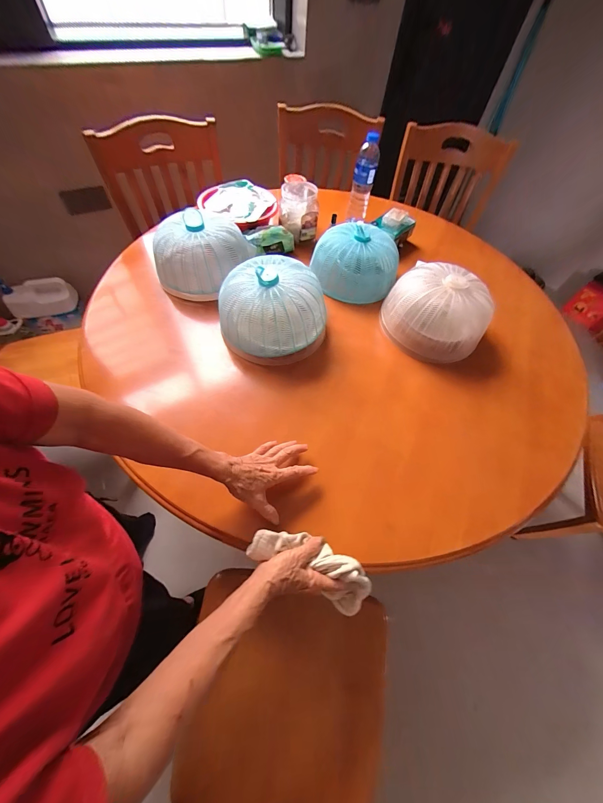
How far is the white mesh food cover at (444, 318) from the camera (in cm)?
69.0
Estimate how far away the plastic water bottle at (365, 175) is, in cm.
90.7
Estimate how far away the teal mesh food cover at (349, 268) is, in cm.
78.0
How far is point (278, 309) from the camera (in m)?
0.567
